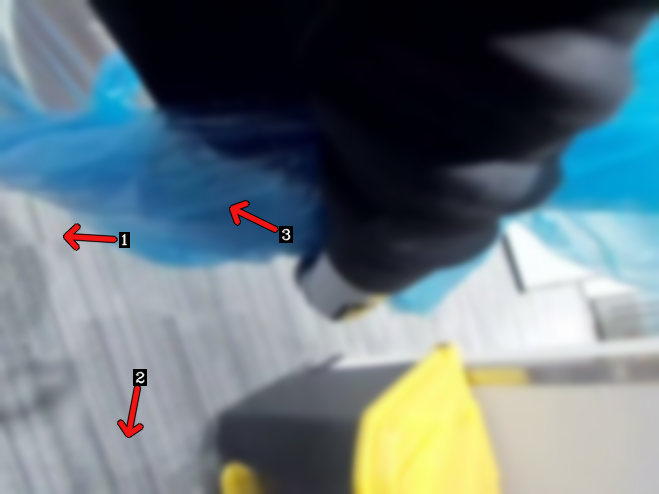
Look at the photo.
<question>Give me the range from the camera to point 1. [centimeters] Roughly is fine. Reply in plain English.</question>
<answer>About 61 cm from the camera.</answer>
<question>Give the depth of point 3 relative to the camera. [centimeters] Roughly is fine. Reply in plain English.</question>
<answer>That's 13 cm.</answer>
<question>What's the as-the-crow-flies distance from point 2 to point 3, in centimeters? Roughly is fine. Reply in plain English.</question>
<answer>Estimated: 69 cm.</answer>
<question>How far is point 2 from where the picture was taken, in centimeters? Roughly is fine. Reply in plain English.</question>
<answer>59 cm, roughly.</answer>
